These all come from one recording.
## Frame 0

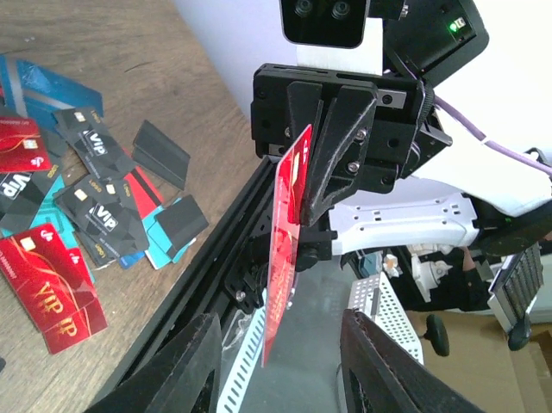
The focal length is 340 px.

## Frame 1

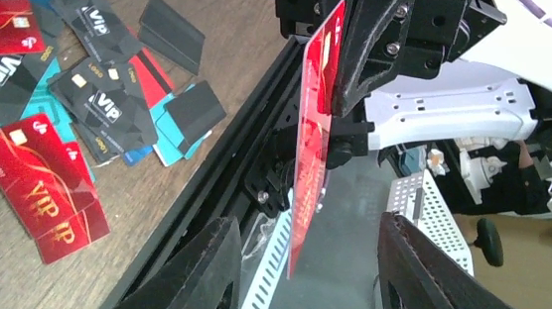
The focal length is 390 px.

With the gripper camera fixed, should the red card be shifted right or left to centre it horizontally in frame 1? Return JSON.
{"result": "right"}

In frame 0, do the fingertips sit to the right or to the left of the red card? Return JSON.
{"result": "right"}

